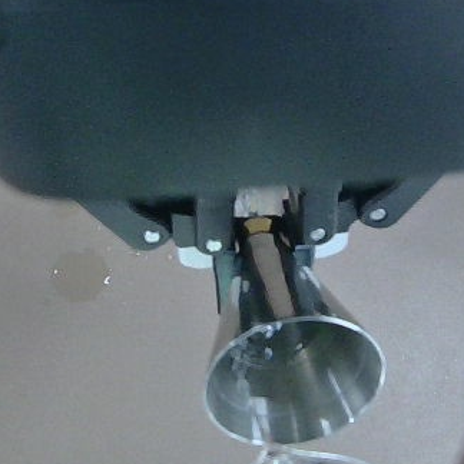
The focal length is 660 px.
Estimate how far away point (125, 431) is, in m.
0.377
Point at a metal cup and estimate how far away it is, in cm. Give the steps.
Location: (297, 370)
Endpoints: (220, 292), (335, 430)
Span in the image = sqrt((335 - 220)^2 + (430 - 292)^2) = 180 px
Real span ≈ 5.3 cm
Distance = focal length * real span / span in the image = 660 * 5.3 / 180 = 19.4 cm
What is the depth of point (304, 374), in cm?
20.4
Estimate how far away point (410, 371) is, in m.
0.402
